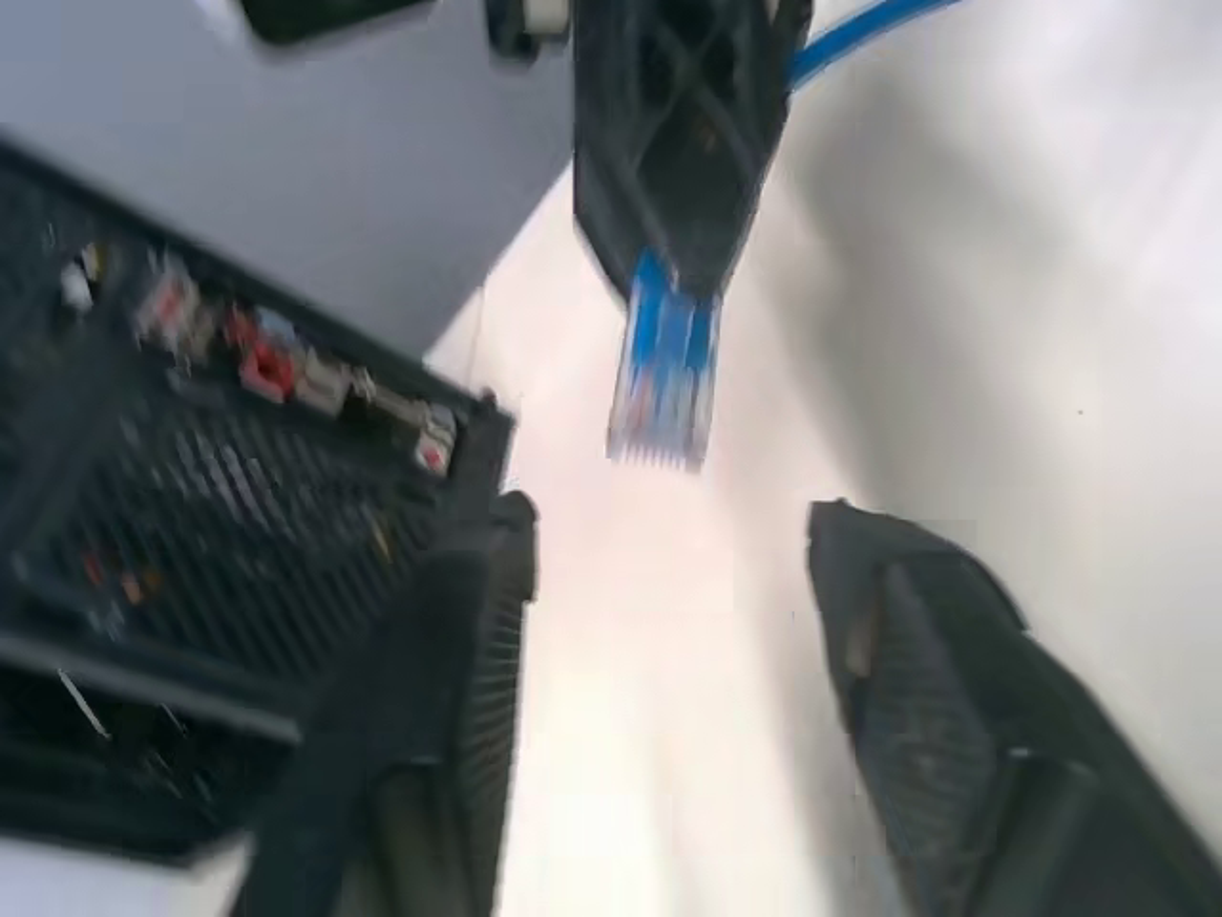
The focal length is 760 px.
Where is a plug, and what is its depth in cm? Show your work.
Location: (665, 384)
Opposite edges: (621, 355), (715, 370)
Size in the image = √((715 − 621)² + (370 − 355)²) = 95 px
Real size ≈ 1.1 cm
Depth = focal length × real size / size in the image = 760 × 1.1 / 95 = 8.8 cm
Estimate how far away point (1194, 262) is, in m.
0.139
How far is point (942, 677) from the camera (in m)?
0.065
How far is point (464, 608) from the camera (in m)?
0.074
